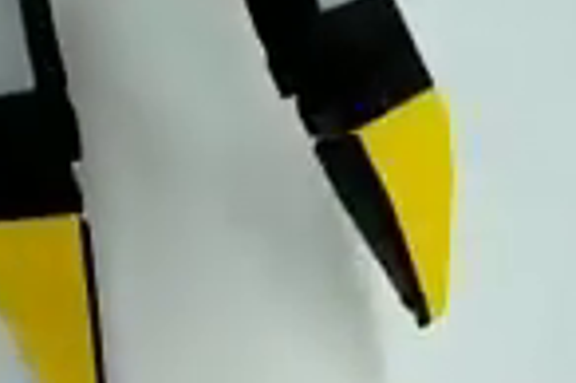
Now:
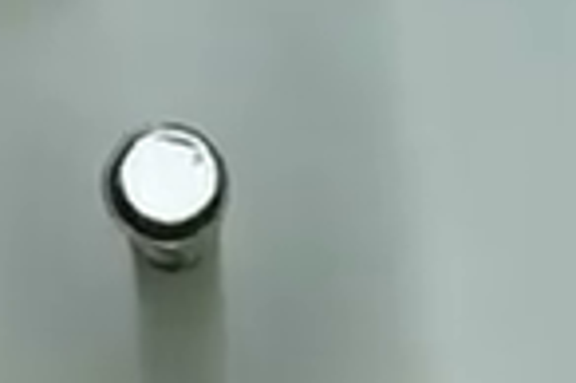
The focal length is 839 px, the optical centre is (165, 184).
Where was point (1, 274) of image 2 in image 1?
out of view
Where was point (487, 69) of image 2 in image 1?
out of view
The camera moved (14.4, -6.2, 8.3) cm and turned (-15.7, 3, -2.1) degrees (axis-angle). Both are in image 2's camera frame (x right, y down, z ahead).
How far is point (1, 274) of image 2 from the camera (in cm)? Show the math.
In image 1: out of view, so can't triangulate
Estimated depth ≈ 15.3 cm
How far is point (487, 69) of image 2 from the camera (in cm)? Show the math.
In image 1: out of view, so can't triangulate
Estimated depth ≈ 16.0 cm
